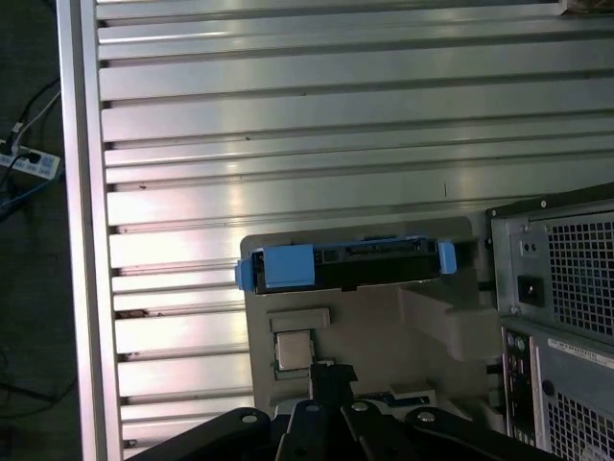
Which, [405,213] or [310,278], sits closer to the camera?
[310,278]

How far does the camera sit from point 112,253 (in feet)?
1.167

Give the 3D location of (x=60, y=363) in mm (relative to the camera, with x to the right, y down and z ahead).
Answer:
(-760, 396, 1169)

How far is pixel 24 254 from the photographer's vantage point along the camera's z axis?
3.836ft

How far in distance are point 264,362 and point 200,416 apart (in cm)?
8.1

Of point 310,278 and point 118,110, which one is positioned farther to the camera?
point 118,110

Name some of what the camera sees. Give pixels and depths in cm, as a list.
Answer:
- holder (384, 331): 35.0 cm
- disk (345, 267): 20.4 cm
- small processor chip (293, 350): 33.9 cm

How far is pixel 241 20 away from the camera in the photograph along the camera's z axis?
0.367 metres

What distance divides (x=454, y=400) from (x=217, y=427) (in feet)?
1.027

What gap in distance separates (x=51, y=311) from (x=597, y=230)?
4.490 ft

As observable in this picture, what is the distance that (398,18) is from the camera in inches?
14.56

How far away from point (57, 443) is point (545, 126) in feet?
4.881

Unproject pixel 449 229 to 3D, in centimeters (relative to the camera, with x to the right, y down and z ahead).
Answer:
(13.5, -0.7, 35.7)

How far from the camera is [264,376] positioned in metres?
0.345

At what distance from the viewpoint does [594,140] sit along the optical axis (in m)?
0.370

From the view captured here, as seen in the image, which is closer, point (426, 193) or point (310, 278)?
point (310, 278)

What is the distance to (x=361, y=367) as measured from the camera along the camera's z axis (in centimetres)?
34.8

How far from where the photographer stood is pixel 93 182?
1.170 feet
